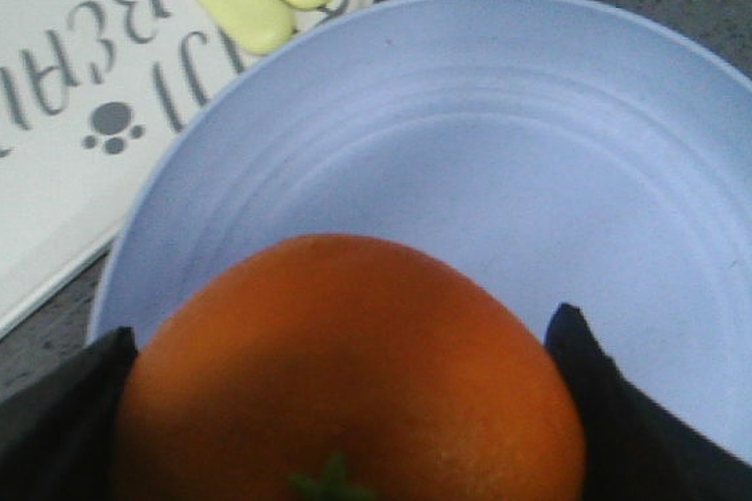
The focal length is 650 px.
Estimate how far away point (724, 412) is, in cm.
20.4
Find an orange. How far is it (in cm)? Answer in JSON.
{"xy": [349, 354], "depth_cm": 8.4}
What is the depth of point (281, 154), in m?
0.22
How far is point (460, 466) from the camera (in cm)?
7.9
